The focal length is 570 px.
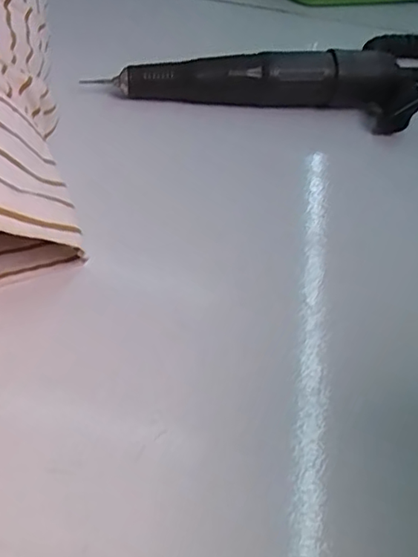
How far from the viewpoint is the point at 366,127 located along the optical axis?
0.309m

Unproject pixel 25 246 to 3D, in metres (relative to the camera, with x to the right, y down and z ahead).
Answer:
(-0.069, -0.012, 0.210)

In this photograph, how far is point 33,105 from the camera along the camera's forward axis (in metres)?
0.209

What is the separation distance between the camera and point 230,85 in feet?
0.959

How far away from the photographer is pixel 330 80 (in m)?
0.307

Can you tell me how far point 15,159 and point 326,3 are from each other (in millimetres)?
341

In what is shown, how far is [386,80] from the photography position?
0.309m

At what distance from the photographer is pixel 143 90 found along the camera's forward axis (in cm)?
29.0

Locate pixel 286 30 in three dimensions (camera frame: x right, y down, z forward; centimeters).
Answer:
(5.9, -19.1, 43.2)

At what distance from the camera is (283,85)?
11.52 inches

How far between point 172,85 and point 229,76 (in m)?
0.030

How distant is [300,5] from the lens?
43.4 centimetres

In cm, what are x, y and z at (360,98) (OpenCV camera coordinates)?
(8.4, -10.1, 31.9)

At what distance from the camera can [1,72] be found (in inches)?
7.42
